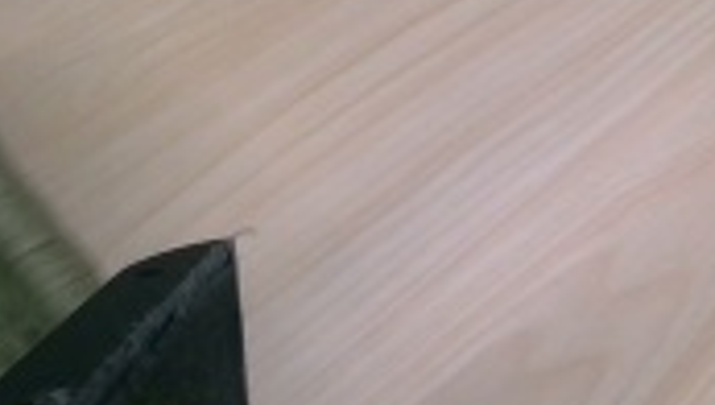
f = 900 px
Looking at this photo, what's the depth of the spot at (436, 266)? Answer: 277 millimetres
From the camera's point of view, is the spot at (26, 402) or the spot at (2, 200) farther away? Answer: the spot at (2, 200)
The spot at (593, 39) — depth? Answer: 319 millimetres
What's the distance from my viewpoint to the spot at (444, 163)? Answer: 296 millimetres
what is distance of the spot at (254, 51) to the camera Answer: 326 millimetres
